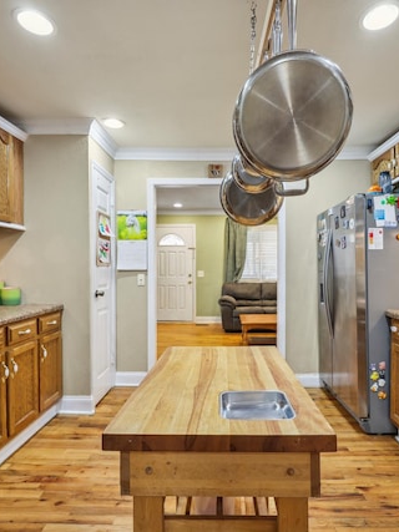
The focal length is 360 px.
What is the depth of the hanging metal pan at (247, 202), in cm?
198.8
